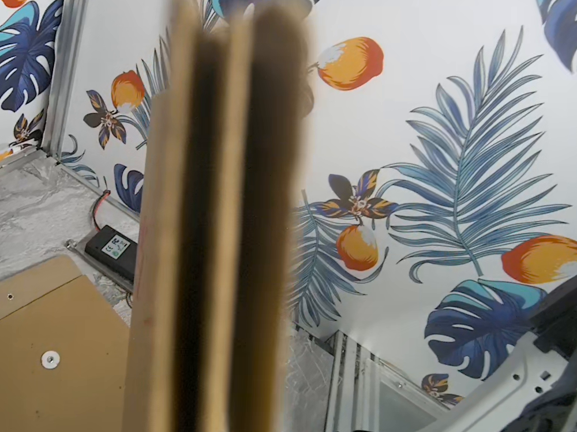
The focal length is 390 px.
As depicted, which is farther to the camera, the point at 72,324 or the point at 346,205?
the point at 346,205

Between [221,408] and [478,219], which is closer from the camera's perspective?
[221,408]

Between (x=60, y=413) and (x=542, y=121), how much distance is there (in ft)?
2.336

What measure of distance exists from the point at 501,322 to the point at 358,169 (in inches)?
12.99

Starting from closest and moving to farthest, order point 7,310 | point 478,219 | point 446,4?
point 7,310 → point 446,4 → point 478,219

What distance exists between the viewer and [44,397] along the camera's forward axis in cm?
43.7

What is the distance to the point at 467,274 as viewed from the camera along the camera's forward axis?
0.718m

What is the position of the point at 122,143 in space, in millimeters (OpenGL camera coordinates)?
(-353, 146, -761)

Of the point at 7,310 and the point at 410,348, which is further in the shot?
the point at 410,348

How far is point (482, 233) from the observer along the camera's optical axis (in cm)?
68.4

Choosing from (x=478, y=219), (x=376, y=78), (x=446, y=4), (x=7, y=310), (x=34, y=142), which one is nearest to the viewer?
(x=7, y=310)

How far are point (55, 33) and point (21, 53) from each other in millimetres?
89

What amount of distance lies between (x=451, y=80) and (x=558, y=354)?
332mm

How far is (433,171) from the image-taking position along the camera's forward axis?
2.159 ft

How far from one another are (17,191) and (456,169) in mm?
739

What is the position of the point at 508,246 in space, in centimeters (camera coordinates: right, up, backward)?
(31.1, -4.1, -68.4)

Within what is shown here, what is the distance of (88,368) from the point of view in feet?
1.619

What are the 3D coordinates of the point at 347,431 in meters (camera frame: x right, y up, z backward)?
(0.085, -0.326, -0.680)

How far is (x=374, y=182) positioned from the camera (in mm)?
686

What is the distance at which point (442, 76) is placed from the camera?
59.9cm

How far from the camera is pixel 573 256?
669mm

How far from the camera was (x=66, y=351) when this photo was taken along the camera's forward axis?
1.610 ft

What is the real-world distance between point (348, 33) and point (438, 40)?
115mm
